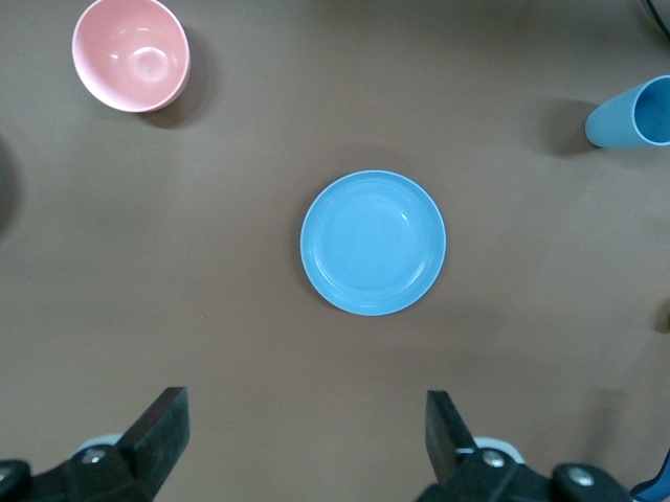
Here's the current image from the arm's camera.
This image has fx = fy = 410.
The off-center distance of the blue plate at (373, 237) from the gripper centerline is 64mm to the right.
The z-distance from the camera to the blue plate is 567mm.
Aiming the end effector at the blue plate requires, in the camera image, a move up.
